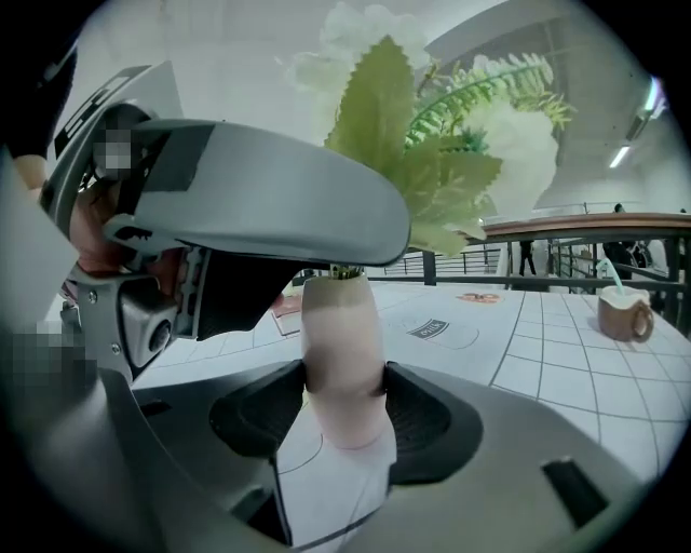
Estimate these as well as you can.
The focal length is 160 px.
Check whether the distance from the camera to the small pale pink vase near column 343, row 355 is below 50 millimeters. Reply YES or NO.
NO.
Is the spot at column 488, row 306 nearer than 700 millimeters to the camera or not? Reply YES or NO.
YES.
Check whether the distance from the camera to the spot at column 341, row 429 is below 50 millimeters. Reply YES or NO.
NO.
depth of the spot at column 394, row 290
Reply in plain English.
That's 673 millimeters.
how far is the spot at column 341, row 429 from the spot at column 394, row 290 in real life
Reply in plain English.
~638 millimeters
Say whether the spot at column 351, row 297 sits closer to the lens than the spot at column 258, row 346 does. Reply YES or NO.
YES.
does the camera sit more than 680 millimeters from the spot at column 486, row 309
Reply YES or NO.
NO.
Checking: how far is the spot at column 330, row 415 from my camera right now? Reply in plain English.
Depth: 72 millimeters.
